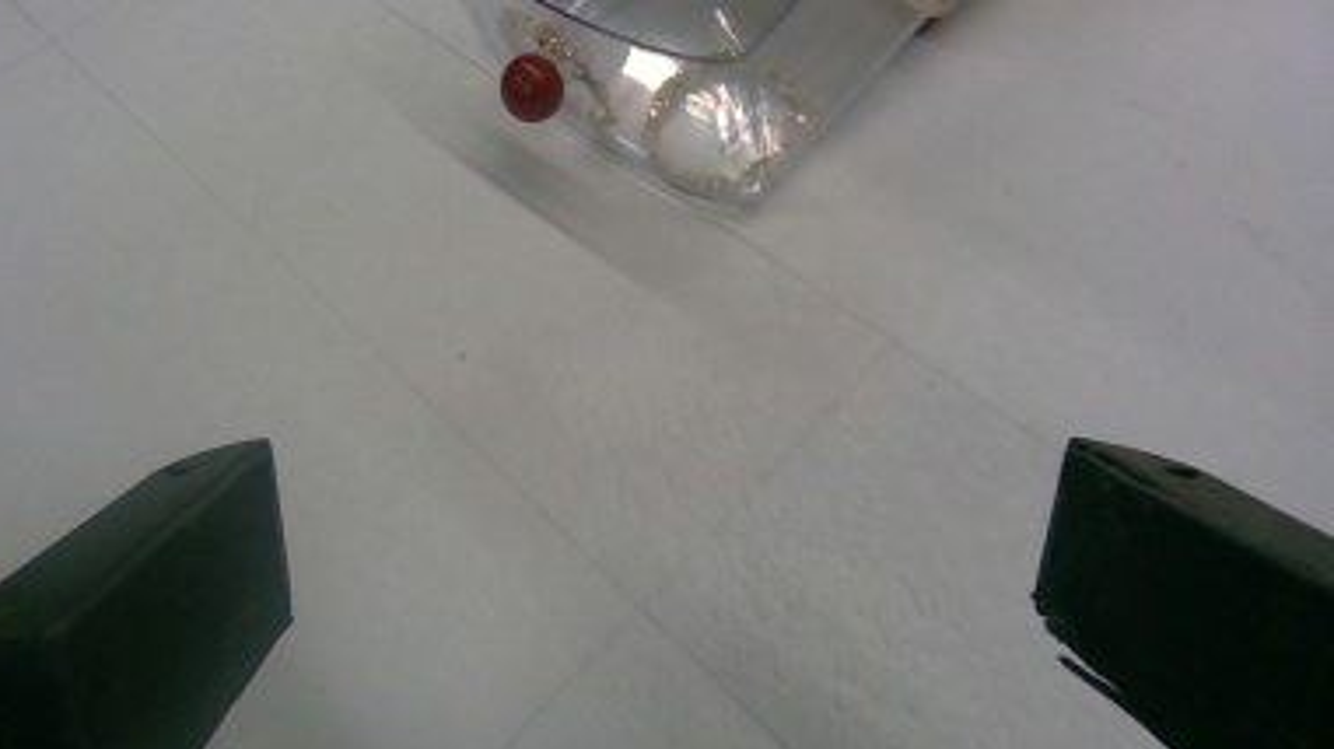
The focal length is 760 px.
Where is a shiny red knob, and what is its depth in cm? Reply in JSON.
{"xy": [533, 85], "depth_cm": 19.8}
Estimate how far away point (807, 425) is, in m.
0.182
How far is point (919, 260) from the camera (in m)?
0.199
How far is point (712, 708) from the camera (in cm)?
15.7
